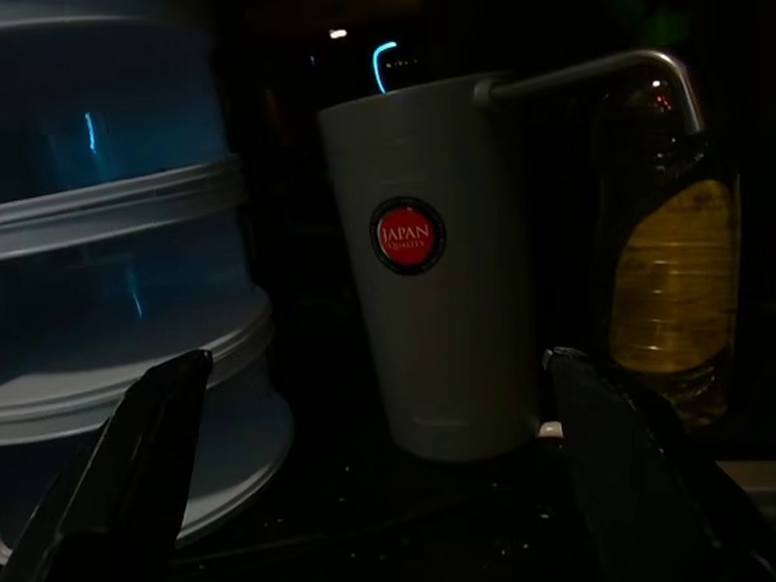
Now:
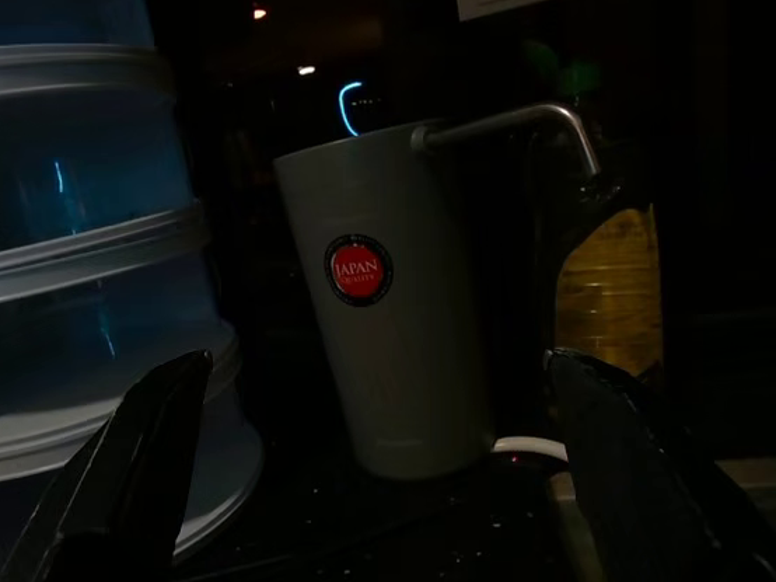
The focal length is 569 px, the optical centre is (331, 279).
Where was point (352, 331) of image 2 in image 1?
[396, 302]
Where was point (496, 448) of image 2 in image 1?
[542, 432]
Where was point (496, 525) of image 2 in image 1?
[544, 516]
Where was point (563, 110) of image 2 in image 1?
[663, 56]
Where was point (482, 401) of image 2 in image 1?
[530, 383]
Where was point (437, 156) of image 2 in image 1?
[501, 113]
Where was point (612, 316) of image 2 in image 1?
[680, 297]
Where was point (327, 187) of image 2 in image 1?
[377, 143]
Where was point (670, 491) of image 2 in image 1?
on the gripper
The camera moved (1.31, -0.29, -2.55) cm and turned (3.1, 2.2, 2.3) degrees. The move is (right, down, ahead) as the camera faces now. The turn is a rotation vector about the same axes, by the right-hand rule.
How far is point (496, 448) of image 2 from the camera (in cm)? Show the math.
Same point in image 1: (542, 432)
Lens distortion: small
With the camera's turn undone = (542, 432) rotated by (-3.1, -2.2, -2.3) degrees = (527, 455)
Shift in x = 527 - 496 = 31 px
Pixels from centre = 527 - 331 = 196 px
Depth = (focal length * move right - pixels from centre * move ahead) / shift = (569 * 1.31 - 196 * (-2.55)) / 31 = (745.39 - (-499.8)) / 31 = 1245.19 / 31 = 40.2 cm
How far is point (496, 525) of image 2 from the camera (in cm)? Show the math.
Same point in image 1: (544, 516)
Lens distortion: small
With the camera's turn undone = (544, 516) rotated by (-3.1, -2.2, -2.3) degrees = (534, 541)
Shift in x = 534 - 496 = 38 px
Pixels from centre = 534 - 331 = 203 px
Depth = (focal length * move right - pixels from centre * move ahead) / shift = (569 * 1.31 - 203 * (-2.55)) / 38 = (745.39 - (-517.65)) / 38 = 1263.04 / 38 = 33.2 cm
